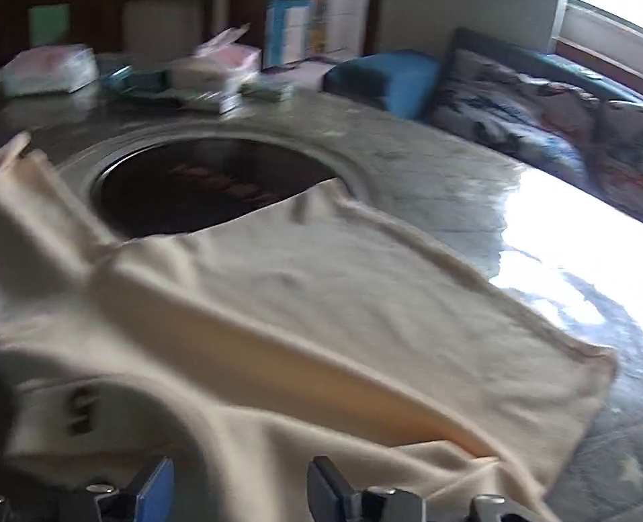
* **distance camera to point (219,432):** 19.2 cm.
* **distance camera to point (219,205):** 42.6 cm.
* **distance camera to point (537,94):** 179.9 cm.
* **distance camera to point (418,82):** 174.3 cm.
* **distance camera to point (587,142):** 178.0 cm.
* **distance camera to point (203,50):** 63.5 cm.
